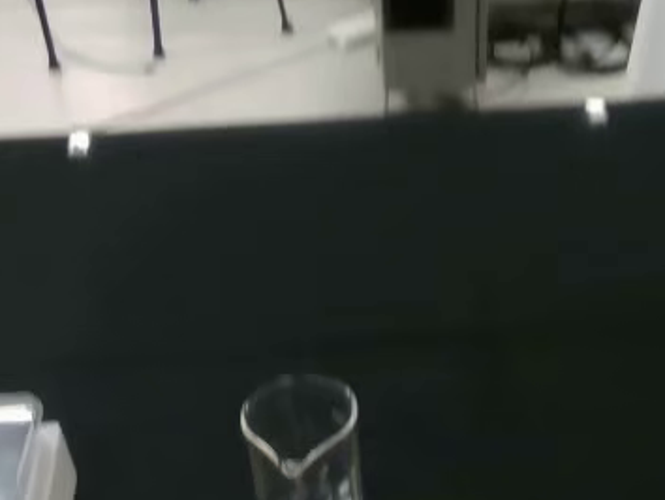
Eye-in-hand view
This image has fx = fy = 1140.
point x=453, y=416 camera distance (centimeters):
77.8
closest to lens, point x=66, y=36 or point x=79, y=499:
point x=79, y=499
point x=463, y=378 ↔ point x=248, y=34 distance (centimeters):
190.1
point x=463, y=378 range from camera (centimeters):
80.7
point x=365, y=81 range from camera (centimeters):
241.1
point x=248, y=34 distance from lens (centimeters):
260.0
